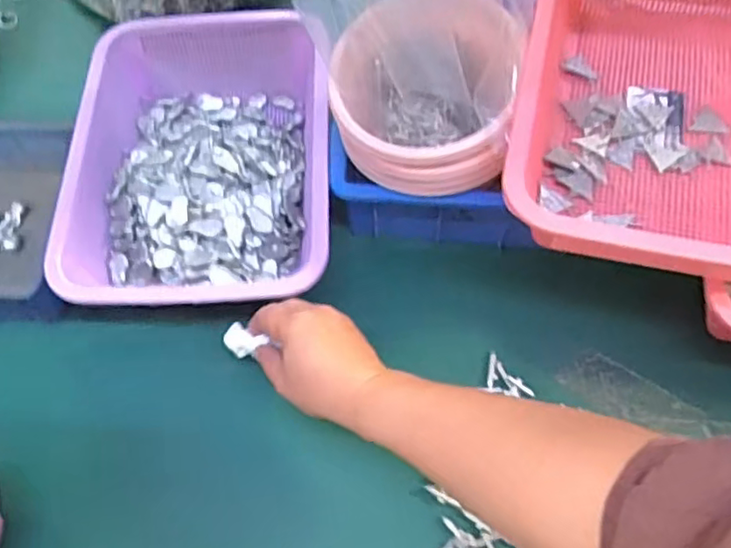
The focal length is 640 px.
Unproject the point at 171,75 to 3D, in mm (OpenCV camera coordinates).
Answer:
(-200, -204, 650)

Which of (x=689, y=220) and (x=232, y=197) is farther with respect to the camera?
(x=232, y=197)

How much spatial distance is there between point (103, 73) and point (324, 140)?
0.226 metres

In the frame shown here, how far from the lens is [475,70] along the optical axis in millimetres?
468

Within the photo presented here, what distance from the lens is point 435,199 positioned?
19.89 inches

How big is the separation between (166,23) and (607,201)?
44.8 cm

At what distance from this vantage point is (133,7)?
0.660 metres

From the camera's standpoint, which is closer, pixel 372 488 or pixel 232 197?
pixel 372 488

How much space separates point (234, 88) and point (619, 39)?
1.214 ft

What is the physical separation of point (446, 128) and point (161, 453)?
1.092 ft

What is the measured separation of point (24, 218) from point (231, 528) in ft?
1.159

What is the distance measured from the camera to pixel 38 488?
47.8 centimetres

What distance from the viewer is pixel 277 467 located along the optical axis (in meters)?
0.477

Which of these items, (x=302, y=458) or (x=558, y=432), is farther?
(x=302, y=458)

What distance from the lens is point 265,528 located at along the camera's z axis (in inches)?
18.26

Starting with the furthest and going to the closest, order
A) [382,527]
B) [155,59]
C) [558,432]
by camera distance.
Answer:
1. [155,59]
2. [382,527]
3. [558,432]

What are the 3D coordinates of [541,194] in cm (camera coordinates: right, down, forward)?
(13.0, -5.9, 48.0)

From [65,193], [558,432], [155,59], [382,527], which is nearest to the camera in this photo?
[558,432]

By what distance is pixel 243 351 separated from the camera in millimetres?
494

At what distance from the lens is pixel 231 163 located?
560mm

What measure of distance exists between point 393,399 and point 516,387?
0.157m

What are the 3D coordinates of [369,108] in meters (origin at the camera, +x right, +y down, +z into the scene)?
(0.002, -0.132, 0.511)

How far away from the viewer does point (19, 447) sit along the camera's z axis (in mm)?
496
